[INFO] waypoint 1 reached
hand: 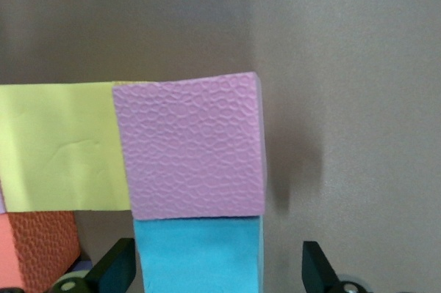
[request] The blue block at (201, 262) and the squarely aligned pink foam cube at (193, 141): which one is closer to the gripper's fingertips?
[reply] The blue block.
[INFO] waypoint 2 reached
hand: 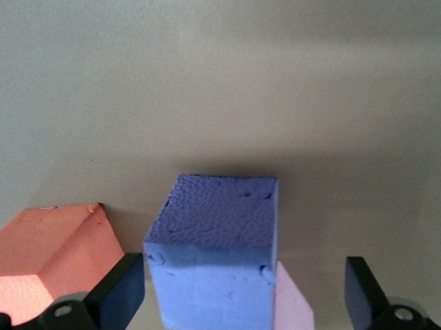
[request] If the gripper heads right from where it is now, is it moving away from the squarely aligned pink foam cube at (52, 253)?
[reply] Yes.
